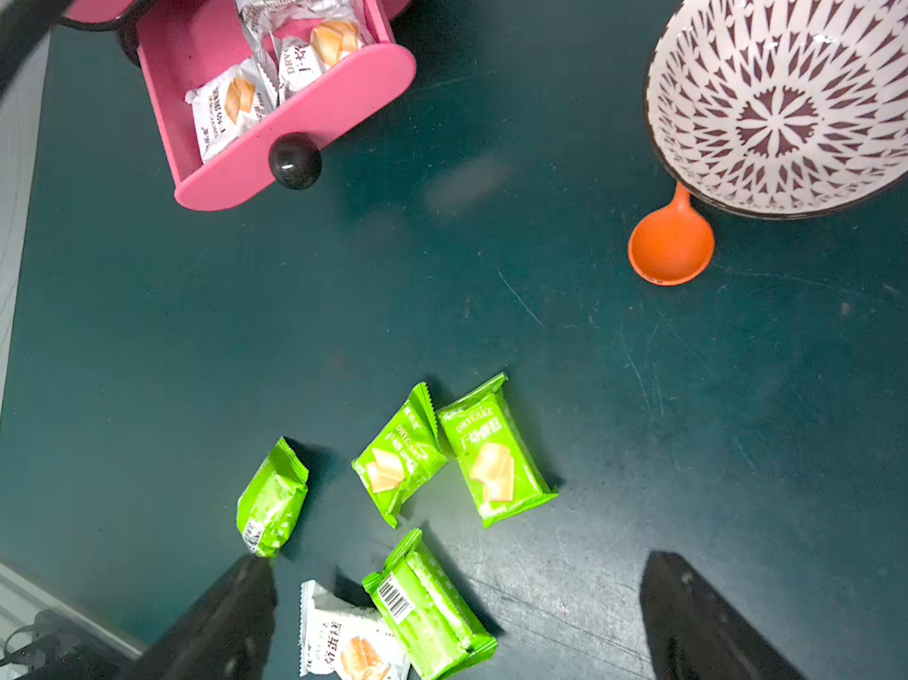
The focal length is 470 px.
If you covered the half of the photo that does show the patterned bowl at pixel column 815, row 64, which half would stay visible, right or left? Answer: Left
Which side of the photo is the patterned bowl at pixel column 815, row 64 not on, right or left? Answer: Left
